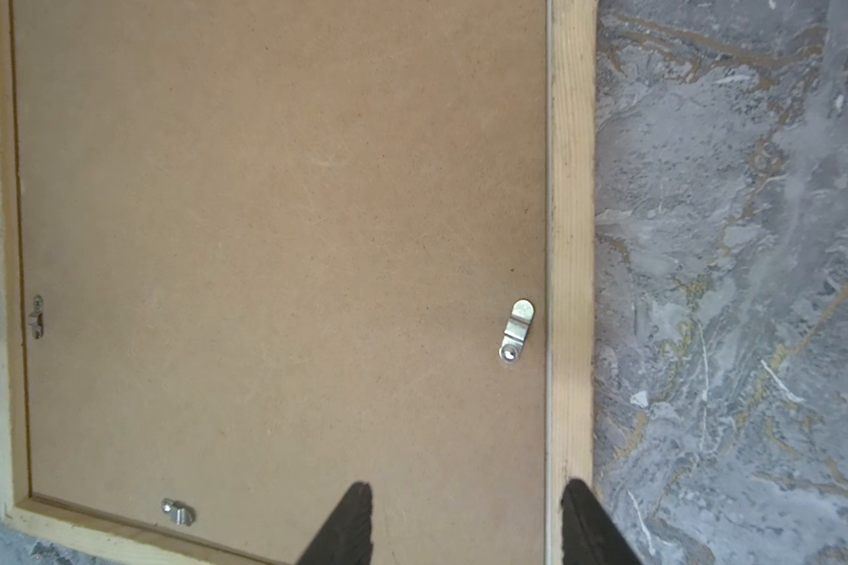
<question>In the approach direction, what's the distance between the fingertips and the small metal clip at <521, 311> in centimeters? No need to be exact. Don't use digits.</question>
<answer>Eight centimetres.</answer>
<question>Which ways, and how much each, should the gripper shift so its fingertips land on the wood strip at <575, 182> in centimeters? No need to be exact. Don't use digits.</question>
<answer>Right: four centimetres, up: five centimetres and forward: nine centimetres.</answer>
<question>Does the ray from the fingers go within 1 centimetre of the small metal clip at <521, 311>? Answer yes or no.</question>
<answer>No.</answer>
